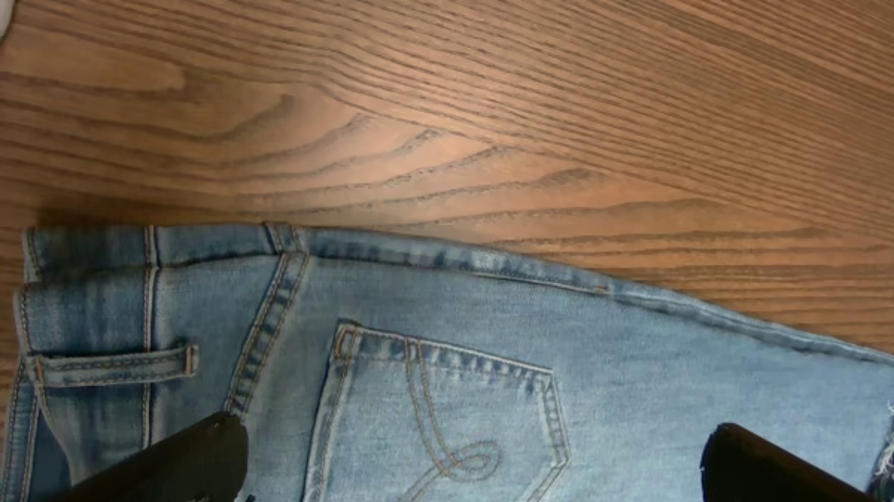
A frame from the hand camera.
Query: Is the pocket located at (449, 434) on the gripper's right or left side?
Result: left
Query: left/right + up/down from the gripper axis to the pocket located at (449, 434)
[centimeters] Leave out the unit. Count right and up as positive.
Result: [-1.4, -10.9]
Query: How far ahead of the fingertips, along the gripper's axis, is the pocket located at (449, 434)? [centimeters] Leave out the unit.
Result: 11.1
